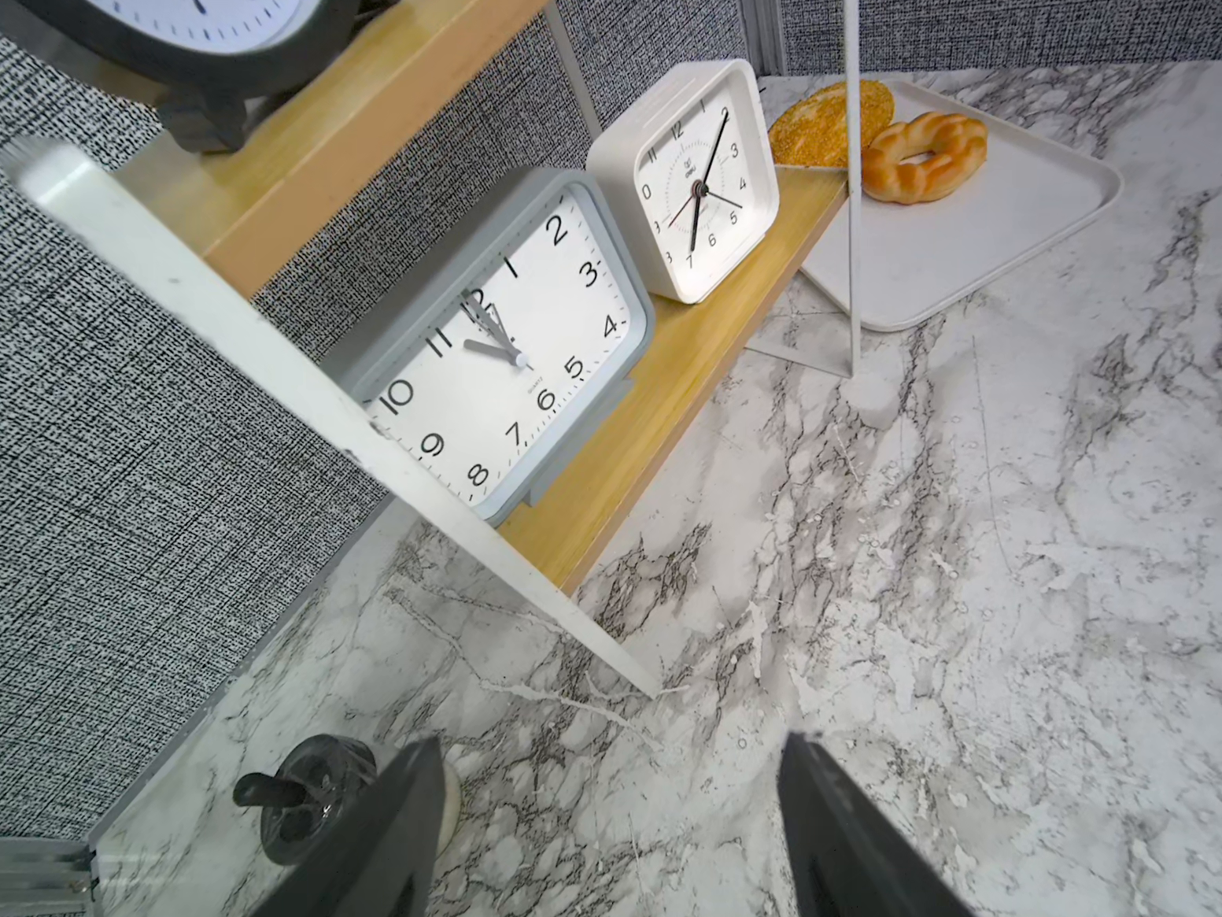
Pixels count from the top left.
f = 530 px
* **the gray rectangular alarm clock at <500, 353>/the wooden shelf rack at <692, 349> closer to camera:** The gray rectangular alarm clock
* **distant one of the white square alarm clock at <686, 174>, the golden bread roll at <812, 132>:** The golden bread roll
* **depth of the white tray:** 444mm
